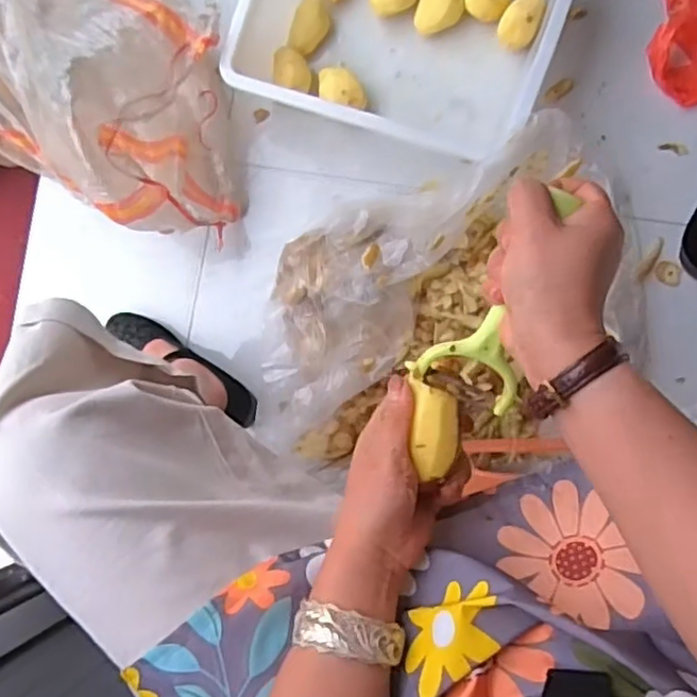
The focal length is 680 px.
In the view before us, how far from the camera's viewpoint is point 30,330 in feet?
1.831

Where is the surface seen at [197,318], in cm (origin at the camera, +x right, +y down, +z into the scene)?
(-19.9, -3.9, 88.9)

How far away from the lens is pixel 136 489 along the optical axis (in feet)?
1.415

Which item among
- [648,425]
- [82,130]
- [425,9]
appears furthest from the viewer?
[425,9]

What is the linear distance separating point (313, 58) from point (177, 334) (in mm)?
390

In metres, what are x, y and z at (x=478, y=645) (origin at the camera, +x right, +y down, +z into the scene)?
(0.073, 0.168, 0.381)

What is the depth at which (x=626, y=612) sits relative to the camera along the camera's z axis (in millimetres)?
412

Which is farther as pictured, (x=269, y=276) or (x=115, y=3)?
(x=269, y=276)

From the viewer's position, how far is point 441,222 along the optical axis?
0.755m

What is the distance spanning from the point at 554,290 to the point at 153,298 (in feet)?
2.154

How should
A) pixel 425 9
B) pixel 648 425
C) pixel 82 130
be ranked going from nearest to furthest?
pixel 648 425, pixel 82 130, pixel 425 9

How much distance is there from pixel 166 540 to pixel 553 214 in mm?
300

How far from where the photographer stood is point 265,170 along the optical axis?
2.966 ft

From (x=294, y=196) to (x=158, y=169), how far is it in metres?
0.174

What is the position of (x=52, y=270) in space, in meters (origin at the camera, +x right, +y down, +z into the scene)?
(-0.400, -0.105, 0.912)

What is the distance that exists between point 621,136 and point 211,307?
545 millimetres

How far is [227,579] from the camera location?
43.0cm

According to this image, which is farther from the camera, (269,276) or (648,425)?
(269,276)

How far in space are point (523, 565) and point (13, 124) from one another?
777 millimetres

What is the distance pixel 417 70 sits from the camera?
2.773 feet

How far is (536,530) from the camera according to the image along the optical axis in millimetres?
463

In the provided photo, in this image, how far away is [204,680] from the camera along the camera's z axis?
0.402m

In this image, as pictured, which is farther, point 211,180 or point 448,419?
point 211,180
